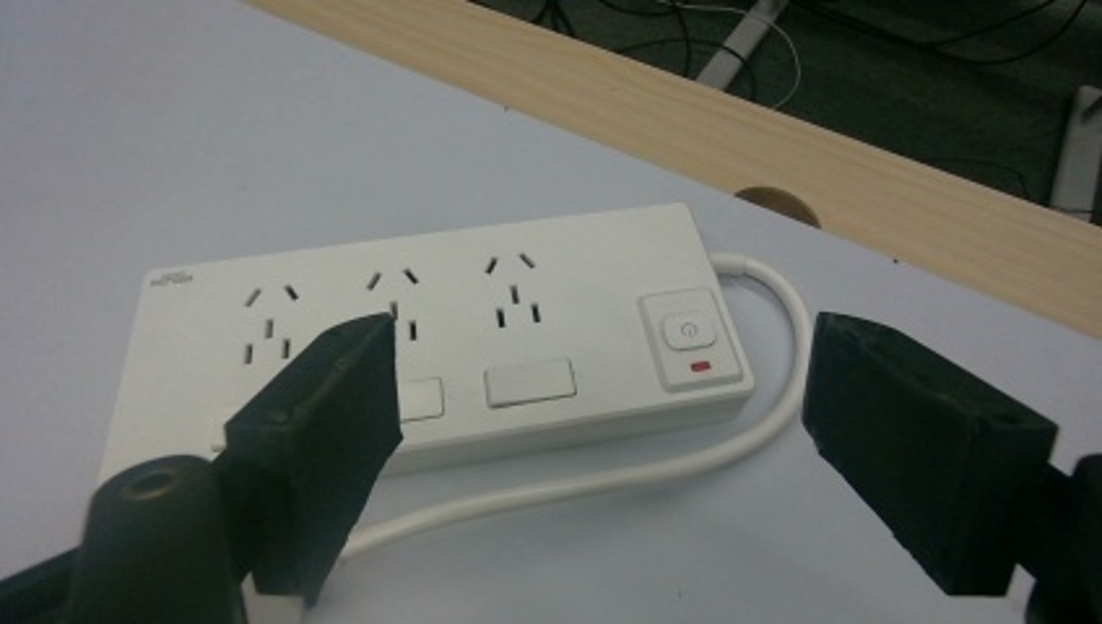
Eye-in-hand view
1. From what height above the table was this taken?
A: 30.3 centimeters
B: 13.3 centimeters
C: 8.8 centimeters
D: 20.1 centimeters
D
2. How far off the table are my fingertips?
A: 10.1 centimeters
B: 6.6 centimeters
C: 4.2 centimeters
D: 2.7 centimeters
A
